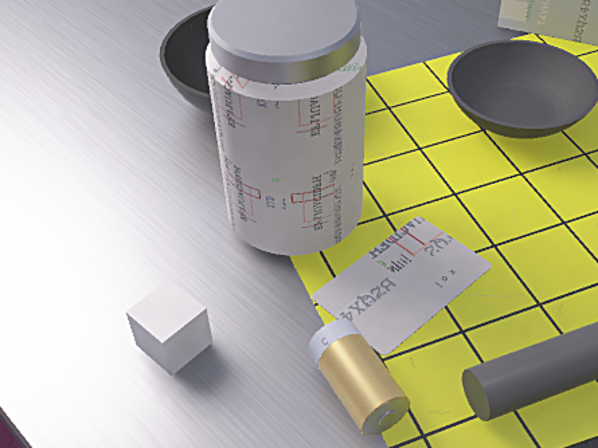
distance from the surface at x=339, y=44 to the jar at x=289, y=112 (millimetres): 37
depth of the card at x=402, y=283 (millimetres): 422
estimated depth of the battery at x=358, y=377 (millimetres): 353
measured depth of the jar at x=289, y=112 (millimetres): 362
camera depth of the surface at x=73, y=63 (millimetres): 579
